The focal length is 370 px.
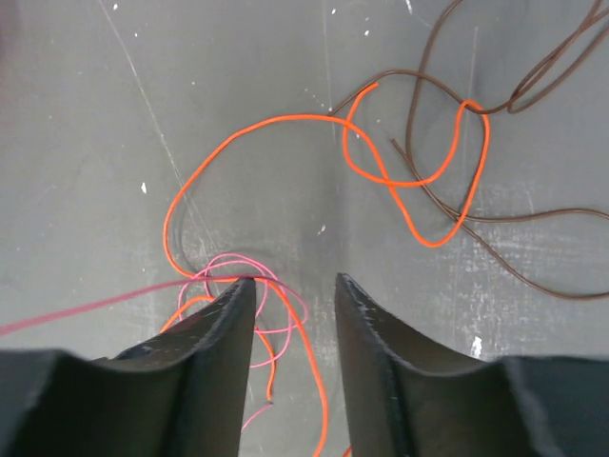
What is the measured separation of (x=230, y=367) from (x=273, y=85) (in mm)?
162

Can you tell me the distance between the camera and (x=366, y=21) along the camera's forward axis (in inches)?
7.60

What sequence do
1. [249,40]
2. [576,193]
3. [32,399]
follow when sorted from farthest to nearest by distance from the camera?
[249,40]
[576,193]
[32,399]

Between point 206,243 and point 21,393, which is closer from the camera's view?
point 21,393

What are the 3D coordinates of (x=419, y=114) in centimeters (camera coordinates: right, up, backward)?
(6.0, 6.1, -19.4)

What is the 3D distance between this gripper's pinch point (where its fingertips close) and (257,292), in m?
0.081

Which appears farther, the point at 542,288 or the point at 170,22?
the point at 170,22

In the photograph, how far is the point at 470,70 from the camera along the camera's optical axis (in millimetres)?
187

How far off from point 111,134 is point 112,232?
6.1 centimetres

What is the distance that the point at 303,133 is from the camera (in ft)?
0.679

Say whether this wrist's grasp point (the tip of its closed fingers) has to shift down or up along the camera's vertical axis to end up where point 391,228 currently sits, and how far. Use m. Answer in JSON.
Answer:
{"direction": "up", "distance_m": 0.022}

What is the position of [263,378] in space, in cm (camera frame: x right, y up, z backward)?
(-2.6, -9.1, -23.0)

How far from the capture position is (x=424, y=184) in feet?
0.648

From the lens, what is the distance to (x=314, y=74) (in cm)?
20.1

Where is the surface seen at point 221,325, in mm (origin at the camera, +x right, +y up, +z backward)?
(-20, -23, -92)

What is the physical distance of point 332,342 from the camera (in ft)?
0.718

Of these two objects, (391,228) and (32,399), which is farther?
(391,228)

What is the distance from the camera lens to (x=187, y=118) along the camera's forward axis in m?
0.218

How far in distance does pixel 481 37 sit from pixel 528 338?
0.517 feet

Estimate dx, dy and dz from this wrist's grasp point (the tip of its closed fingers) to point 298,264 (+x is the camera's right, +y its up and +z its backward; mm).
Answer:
(0, 1, -68)

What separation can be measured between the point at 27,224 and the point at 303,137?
19.8 cm

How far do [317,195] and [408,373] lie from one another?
0.160 metres

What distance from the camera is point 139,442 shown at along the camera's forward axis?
4.9 cm

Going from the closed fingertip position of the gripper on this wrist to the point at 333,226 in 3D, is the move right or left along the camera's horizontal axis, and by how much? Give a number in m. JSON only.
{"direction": "right", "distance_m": 0.020}

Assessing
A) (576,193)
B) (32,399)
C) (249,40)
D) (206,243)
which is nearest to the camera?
(32,399)

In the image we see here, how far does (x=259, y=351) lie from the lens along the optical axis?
0.751ft

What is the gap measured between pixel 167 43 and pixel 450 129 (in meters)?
0.167
